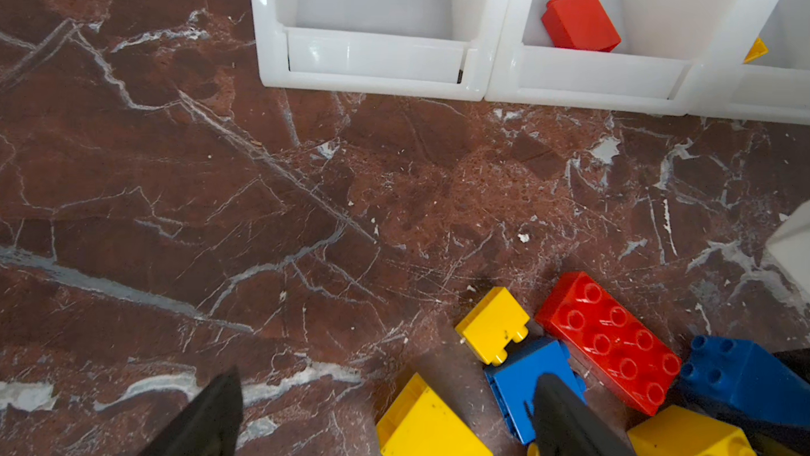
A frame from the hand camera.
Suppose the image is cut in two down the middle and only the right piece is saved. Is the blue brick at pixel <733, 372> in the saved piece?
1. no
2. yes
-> 2
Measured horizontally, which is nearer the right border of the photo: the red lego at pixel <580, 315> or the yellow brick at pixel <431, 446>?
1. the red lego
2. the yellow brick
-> 1
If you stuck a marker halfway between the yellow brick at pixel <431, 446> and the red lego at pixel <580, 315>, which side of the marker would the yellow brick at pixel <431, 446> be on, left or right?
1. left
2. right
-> 1
